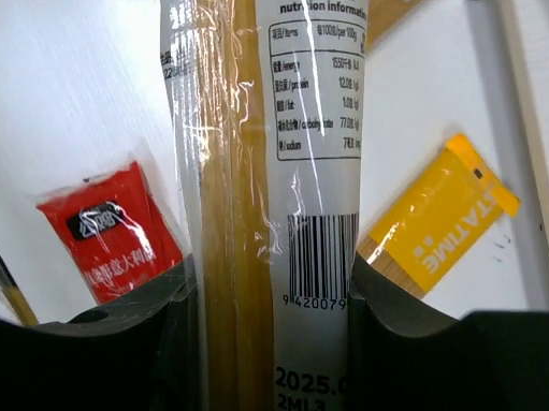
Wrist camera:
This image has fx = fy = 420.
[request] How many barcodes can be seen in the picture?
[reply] There is one barcode.
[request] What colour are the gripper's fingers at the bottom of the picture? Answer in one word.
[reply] Black
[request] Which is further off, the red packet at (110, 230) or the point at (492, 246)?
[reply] point at (492, 246)
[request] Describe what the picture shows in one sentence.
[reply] A gripper holds a clear plastic package of long, thin, pasta-like sticks above a pale surface where other packets are lying.
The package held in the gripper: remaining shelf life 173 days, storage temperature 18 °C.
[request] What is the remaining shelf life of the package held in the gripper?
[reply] 173 days
